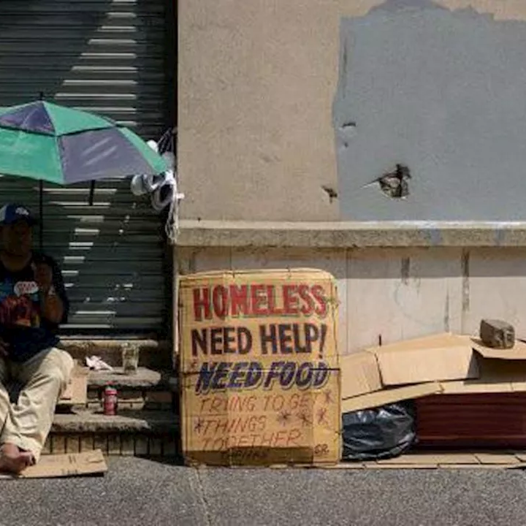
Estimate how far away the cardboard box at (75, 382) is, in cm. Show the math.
Edges: (77, 360), (60, 405)
Actual size ≈ 27.6 cm
Apparent size = sqrt((77 - 60)^2 + (405 - 360)^2) = 48 px
Focal length ≈ 1110 px
Distance from the camera = focal length * actual size / apparent size = 1110 * 27.6 / 48 = 638.2 cm
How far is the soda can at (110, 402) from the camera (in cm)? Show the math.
Edges: (110, 385), (109, 415)
Actual size ≈ 17.8 cm
Apparent size = sqrt((110 - 109)^2 + (415 - 385)^2) = 30 px
Distance from the camera = focal length * actual size / apparent size = 1110 * 17.8 / 30 = 658.6 cm
